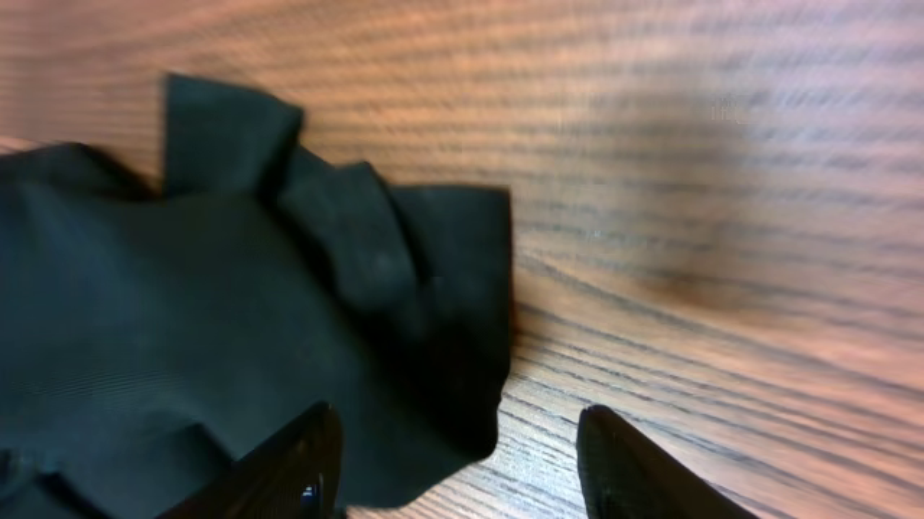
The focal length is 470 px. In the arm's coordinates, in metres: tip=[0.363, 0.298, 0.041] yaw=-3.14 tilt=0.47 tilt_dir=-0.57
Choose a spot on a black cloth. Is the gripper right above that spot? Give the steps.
Black cloth: at (277, 289)
Spot straight below the gripper: (524, 346)
Gap right in the image ≈ -0.067 m
Gap up in the image ≈ 0.017 m
Image right, in the arm's axes = (cos(yaw), sin(yaw)) = (cos(-3.14), sin(-3.14)) = (-1.000, -0.002)
Image up, in the arm's axes = (-sin(yaw), cos(yaw)) = (0.002, -1.000)
Move = gap right * image right + gap up * image up = -0.067 * (-1.000, -0.002) + 0.017 * (0.002, -1.000) = (0.067, -0.017) m
Goal = tip + move = (0.363, 0.298) + (0.067, -0.017) = (0.430, 0.281) m
Length of the move = sqrt(0.067^2 + (-0.017)^2) = 0.069 m
Lined up (within 0.02 m)? 0.069 >= 0.02, so no
